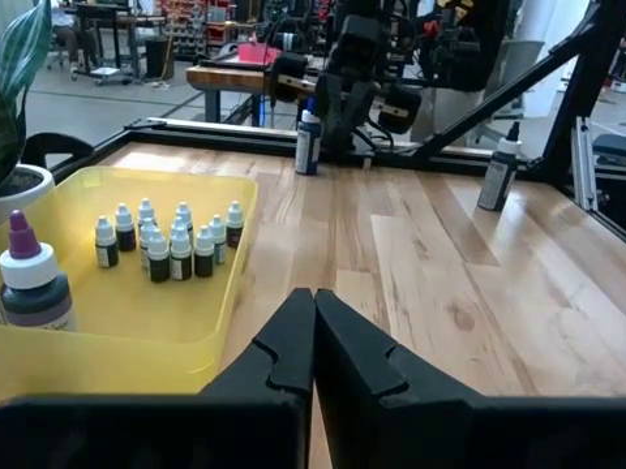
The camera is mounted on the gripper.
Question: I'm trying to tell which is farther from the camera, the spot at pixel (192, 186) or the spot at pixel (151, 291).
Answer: the spot at pixel (192, 186)

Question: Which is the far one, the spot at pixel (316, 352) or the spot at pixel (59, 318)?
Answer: the spot at pixel (59, 318)

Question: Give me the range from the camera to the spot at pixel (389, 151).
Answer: approximately 74.1 cm

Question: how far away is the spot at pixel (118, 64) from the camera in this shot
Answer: approximately 410.6 cm

